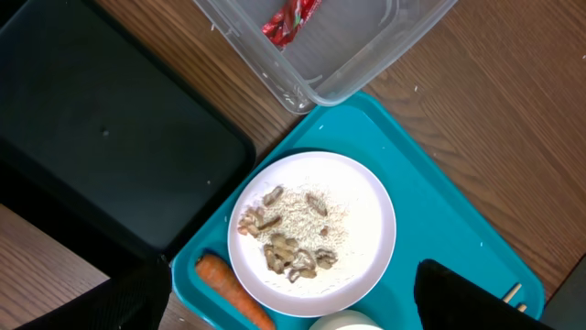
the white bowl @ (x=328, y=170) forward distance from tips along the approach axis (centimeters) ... 22.5
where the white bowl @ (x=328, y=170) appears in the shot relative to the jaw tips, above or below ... above
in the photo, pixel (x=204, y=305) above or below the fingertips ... below
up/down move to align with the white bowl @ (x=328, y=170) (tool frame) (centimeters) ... down 7.8
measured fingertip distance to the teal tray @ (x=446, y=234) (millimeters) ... 339
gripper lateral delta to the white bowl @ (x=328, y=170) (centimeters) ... right 3.8
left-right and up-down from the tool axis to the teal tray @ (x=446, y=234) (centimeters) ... right 19.1, then down 16.7
